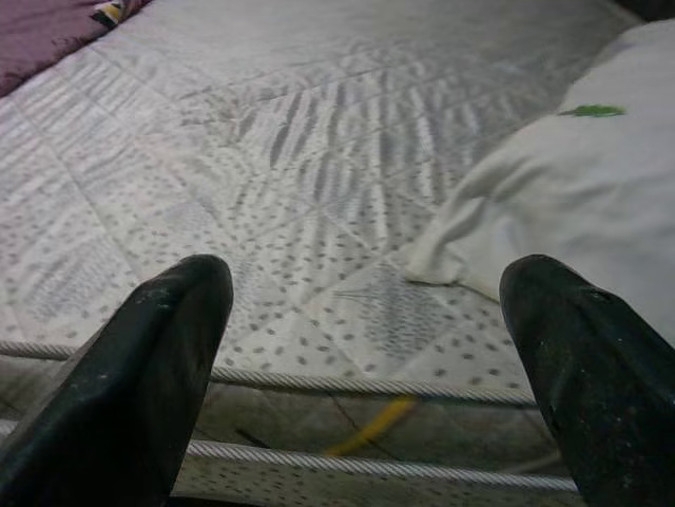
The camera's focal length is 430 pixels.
What is the distance between point (42, 36) and point (442, 471), measured point to point?
A) 51.3cm B) 25.0cm C) 216.4cm D) 105.4cm

D)

How far is point (533, 205) from me, looking through this camera?
A) 52.7cm B) 36.6cm C) 25.4cm D) 76.0cm

B)

Point (496, 265) or point (42, 36): which one is nearer the camera?
A) point (496, 265) B) point (42, 36)

A)

What depth would a depth sensor at the camera report for point (74, 220)?
A) 46.3cm B) 21.9cm C) 31.9cm D) 67.3cm

A)

Which is farther out, point (7, 120) or point (442, 471)?
A) point (442, 471) B) point (7, 120)

B)

What depth does the camera see point (413, 252) at?
A) 21.4cm B) 40.3cm

B)

Compute the norm of the vector from point (413, 252) to point (533, 205).
A) 24.4cm B) 11.1cm

B)

